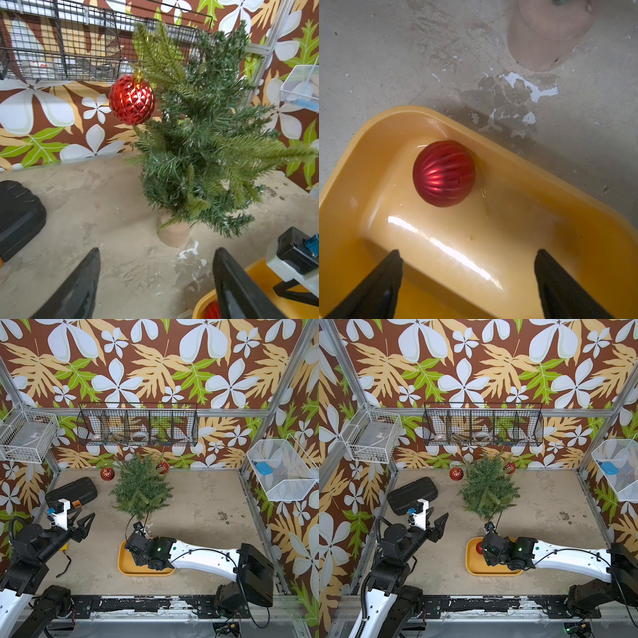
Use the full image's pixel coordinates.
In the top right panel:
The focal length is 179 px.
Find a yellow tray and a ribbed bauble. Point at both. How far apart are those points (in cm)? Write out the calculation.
Yellow tray: at (329, 221), depth ~ 14.3 cm
Ribbed bauble: at (443, 174), depth ~ 14.6 cm
Gap across the image ~ 9.8 cm
Depth gap = 14.6 - 14.3 = 0.3 cm
Straight-line distance = sqrt(gap across the image**2 + depth gap**2) = sqrt(9.8**2 + 0.3**2) = 9.8 cm
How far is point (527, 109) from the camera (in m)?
0.208
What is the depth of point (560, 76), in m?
0.213
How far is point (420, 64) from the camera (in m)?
0.214
